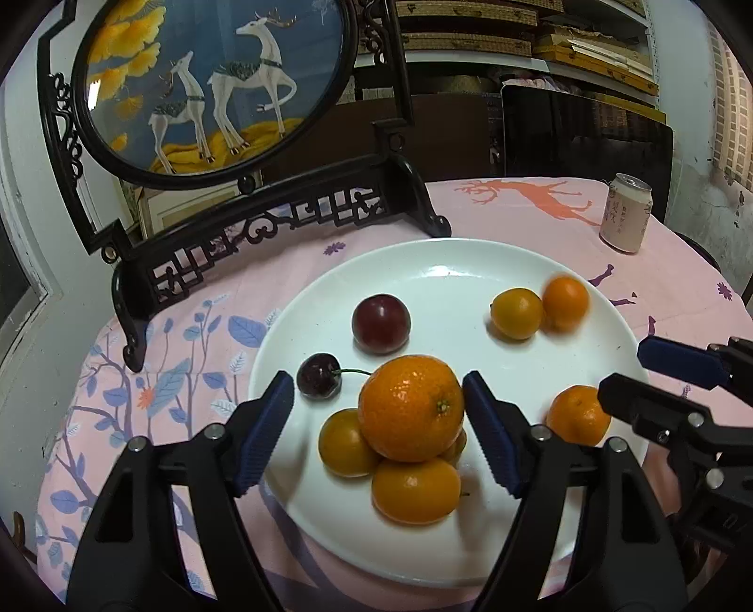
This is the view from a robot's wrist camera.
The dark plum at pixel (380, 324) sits 18.3 cm from the camera.
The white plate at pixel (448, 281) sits 24.3 cm from the camera.
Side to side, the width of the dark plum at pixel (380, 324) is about 3.9 cm.
